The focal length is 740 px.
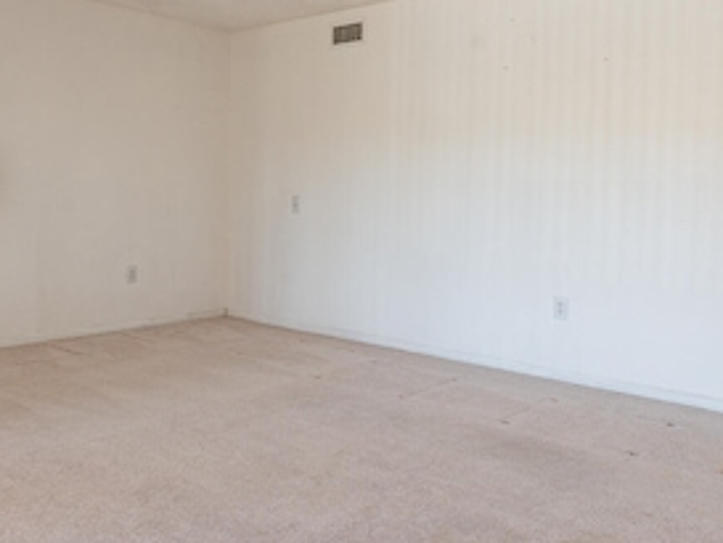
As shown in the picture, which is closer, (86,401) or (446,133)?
(86,401)

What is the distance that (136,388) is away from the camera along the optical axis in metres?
4.28

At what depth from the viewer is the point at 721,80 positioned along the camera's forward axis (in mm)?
4072

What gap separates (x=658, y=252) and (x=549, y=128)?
1.00 metres

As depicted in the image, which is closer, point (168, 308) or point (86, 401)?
point (86, 401)

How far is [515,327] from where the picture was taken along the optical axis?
499 centimetres

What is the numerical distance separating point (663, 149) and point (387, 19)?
2.23 meters

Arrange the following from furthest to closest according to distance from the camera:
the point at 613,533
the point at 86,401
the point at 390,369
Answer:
the point at 390,369 → the point at 86,401 → the point at 613,533

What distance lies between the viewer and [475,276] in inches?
203

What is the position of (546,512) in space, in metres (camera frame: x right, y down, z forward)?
(0.66, 0.86, 2.84)

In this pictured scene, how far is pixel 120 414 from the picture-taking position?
12.4 feet

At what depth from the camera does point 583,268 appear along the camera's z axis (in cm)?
468

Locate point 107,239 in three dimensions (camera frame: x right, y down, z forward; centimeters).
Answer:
(-202, -26, 574)

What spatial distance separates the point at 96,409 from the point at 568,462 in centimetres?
232

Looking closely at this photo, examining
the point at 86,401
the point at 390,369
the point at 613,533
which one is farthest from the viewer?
the point at 390,369

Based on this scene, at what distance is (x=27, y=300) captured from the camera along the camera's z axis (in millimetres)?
5280

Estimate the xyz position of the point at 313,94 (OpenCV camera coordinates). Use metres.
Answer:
(-0.40, -1.46, 5.93)

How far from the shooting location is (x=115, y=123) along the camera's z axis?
5683 mm

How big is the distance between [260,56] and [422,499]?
176 inches

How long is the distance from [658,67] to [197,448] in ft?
10.6

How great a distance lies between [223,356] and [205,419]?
56.1 inches

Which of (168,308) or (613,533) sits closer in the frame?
(613,533)

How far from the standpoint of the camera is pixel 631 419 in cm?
402
